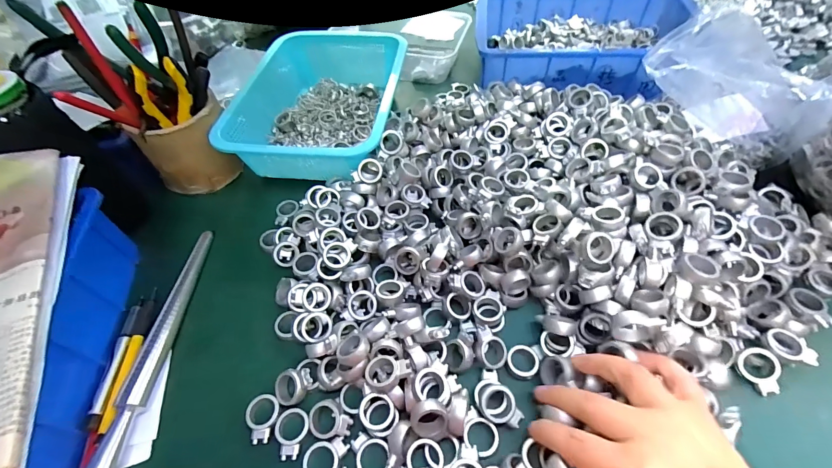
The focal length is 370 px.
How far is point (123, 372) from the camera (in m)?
0.322
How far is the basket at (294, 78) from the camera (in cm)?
49.2
